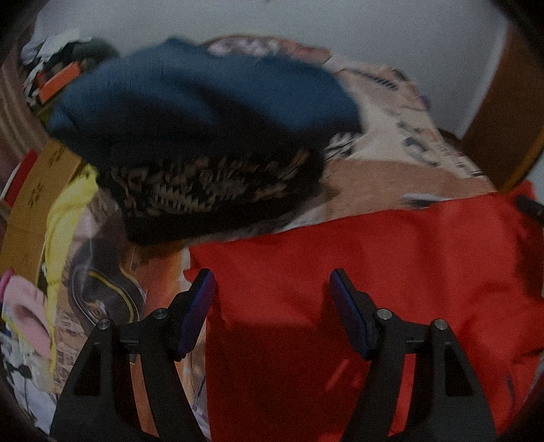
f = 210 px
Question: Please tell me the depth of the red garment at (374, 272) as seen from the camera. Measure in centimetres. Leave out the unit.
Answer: 13.8

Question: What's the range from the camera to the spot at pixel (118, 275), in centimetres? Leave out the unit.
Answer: 19.6

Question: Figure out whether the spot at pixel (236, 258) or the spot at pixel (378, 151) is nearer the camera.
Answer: spot at pixel (236, 258)

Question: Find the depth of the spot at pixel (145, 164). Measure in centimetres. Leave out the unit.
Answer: 12.9

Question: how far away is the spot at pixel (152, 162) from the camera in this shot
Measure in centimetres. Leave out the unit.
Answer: 13.2

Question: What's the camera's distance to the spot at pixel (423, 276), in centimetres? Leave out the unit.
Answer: 12.9

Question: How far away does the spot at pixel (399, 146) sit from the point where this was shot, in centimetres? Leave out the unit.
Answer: 24.4

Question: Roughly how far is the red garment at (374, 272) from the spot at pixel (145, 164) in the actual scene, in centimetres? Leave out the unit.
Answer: 18.7

